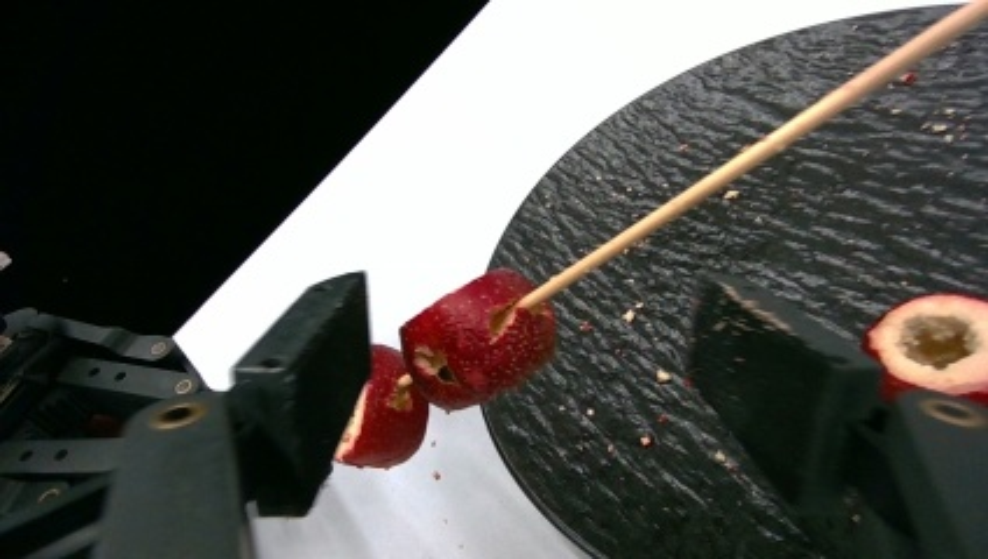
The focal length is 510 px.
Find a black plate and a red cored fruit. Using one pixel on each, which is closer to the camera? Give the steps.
Black plate: pixel (851, 229), depth ≈ 15.3 cm
Red cored fruit: pixel (478, 343), depth ≈ 10.4 cm
Depths: 10.4 < 15.3
Closer to the camera: red cored fruit
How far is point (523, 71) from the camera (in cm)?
38.0
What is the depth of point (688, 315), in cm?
16.7
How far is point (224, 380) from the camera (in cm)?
34.3
